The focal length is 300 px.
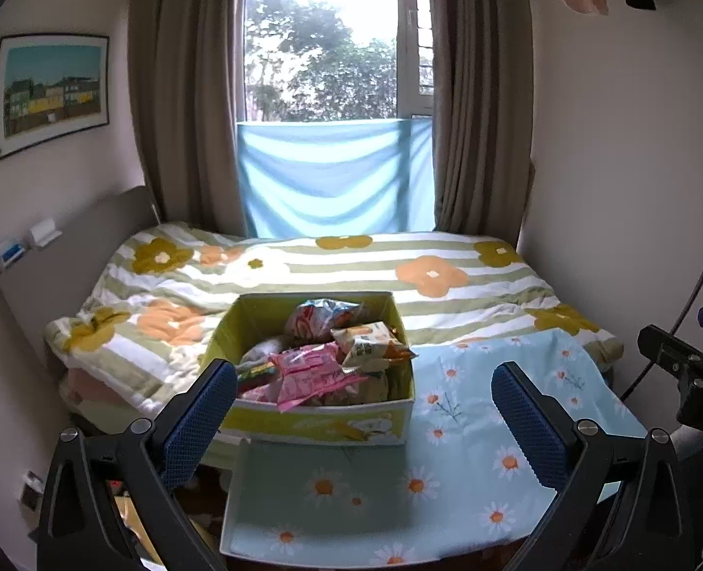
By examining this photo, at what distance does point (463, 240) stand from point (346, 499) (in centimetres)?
129.9

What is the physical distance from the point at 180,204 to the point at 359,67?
1.226 m

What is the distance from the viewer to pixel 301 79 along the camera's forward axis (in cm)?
133.5

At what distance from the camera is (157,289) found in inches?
39.69

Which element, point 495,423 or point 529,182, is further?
point 529,182

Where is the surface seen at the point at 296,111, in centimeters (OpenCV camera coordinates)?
(-30.4, -93.7, 142.3)

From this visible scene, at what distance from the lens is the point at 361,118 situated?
1.462m

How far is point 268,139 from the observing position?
1453mm

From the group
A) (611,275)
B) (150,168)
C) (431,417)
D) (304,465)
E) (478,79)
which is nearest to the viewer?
(304,465)

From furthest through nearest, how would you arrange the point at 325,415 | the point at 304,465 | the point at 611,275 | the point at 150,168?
the point at 150,168, the point at 611,275, the point at 304,465, the point at 325,415

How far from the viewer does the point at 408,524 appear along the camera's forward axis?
0.306 m

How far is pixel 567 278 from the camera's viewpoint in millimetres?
1079

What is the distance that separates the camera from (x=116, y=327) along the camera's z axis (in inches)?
29.67

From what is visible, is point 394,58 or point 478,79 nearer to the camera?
point 478,79

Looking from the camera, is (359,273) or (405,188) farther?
(405,188)

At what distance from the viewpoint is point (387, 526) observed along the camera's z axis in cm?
30.7

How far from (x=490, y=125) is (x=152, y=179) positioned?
180.7cm

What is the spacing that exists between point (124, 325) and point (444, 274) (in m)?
1.193

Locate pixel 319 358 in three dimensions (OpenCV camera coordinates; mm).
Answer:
(-42, 96, 391)

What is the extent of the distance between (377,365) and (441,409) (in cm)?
17.8

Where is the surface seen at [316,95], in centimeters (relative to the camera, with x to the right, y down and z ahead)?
(-19.8, -101.6, 138.6)

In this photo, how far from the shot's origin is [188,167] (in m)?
1.379

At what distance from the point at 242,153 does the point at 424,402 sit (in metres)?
1.541
